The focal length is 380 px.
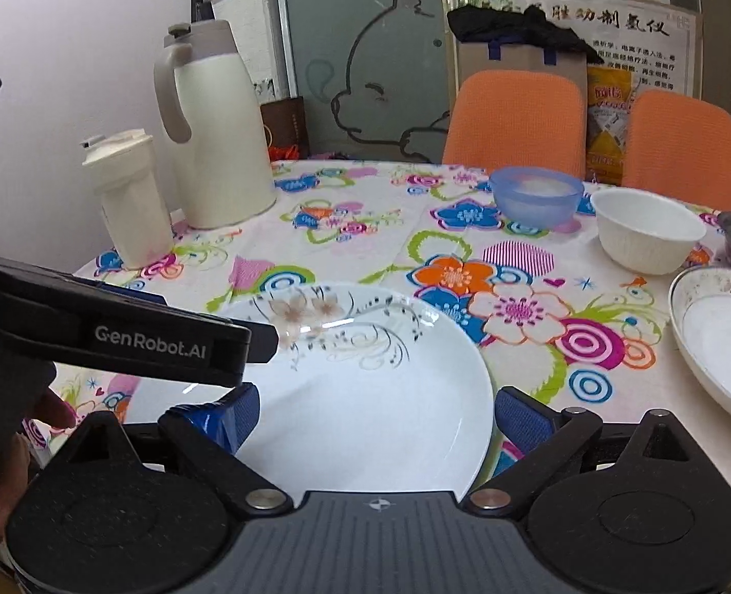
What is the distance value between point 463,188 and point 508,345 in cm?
29.8

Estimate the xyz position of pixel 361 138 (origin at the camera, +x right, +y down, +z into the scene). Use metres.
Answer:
(-0.021, -0.722, 1.650)

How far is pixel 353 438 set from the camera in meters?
0.180

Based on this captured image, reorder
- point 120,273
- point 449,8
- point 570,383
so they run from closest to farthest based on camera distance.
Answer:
point 570,383
point 120,273
point 449,8

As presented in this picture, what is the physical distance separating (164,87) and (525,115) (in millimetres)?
816

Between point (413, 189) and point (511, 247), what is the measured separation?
194 millimetres

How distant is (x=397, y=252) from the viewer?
0.345 m

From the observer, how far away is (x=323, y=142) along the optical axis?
5.736 feet

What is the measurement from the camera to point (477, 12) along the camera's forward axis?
982 mm

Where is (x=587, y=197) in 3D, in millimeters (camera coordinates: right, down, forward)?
(283, -128, 421)

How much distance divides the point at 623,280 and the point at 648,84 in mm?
1232

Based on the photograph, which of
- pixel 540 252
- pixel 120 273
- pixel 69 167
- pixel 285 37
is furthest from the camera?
pixel 285 37

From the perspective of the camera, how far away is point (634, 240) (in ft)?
0.812

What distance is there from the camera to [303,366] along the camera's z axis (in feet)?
0.738

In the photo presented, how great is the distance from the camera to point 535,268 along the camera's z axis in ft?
0.987

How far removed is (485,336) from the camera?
0.785 ft

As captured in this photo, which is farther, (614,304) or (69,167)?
(69,167)

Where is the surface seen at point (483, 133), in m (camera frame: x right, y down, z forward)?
(0.296, -0.417, 0.885)

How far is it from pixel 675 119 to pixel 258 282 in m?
0.992

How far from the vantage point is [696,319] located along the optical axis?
20.3cm

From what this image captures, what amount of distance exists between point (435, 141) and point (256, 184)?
4.085 ft

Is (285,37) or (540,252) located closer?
(540,252)

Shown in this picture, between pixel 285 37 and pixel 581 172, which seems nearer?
pixel 581 172
